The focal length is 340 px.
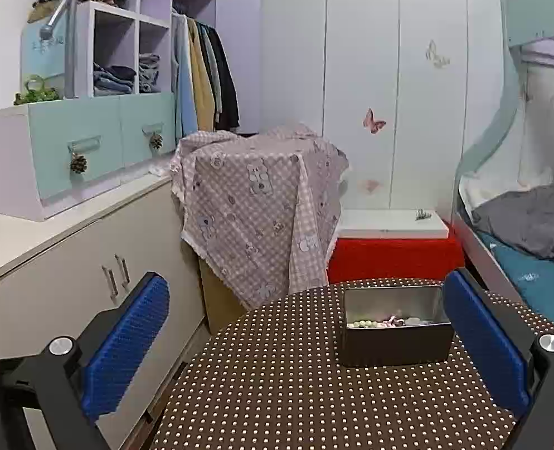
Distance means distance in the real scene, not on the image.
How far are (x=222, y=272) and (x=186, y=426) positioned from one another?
1.003 metres

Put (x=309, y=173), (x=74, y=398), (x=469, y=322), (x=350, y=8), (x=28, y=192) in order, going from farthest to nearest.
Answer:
(x=350, y=8), (x=309, y=173), (x=28, y=192), (x=469, y=322), (x=74, y=398)

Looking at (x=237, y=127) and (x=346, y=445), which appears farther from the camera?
(x=237, y=127)

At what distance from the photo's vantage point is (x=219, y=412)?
347 millimetres

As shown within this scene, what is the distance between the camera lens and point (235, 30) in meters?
1.582

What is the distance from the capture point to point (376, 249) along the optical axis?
5.220 ft

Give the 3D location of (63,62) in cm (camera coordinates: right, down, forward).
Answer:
(-64.1, -44.5, 78.5)

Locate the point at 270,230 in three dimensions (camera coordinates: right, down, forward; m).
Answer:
(-0.023, 0.020, 1.220)

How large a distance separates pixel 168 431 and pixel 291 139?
129.1 cm

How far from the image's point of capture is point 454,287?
0.101m

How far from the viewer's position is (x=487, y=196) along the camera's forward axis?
155.3cm

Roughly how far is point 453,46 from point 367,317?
1665 mm

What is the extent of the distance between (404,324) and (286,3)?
5.635ft

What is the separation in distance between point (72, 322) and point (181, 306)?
0.603 meters

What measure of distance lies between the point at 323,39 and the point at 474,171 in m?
1.101

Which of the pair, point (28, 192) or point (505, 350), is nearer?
point (505, 350)

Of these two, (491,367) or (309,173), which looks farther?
(309,173)

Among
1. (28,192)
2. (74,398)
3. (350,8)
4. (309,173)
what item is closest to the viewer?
(74,398)

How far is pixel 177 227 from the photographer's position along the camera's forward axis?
1.224 meters

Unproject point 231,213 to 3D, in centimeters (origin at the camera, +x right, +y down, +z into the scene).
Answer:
(-16.7, -4.0, 124.5)

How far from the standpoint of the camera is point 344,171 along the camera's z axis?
67.99 inches

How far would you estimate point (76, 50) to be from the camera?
77.9cm

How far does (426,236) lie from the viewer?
157.0 centimetres
